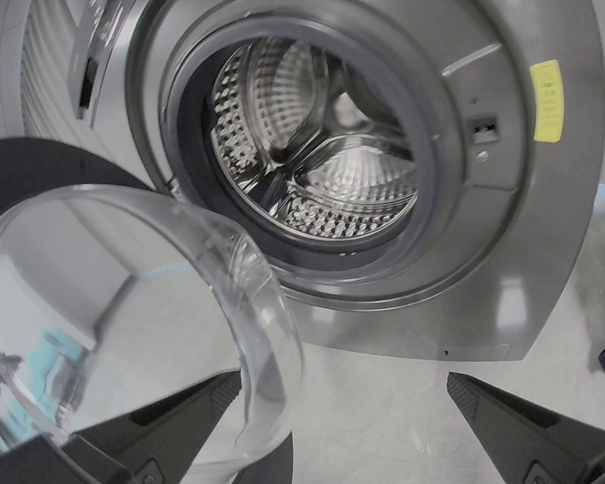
Q1. Give me the depth of the point at (347, 197). Use cm.
A1. 50.6 cm

Q2. Do you think the point at (228, 433) or the point at (448, 353) is closer to the camera?
A2. The point at (448, 353)

Q3. What distance is the point at (466, 279) from the camera at? Use cm.
A3. 20.4 cm

Q4. Give me the difference in range between the point at (159, 133) and the point at (434, 219), the first being farther. Use cm.
A4. 7.9 cm

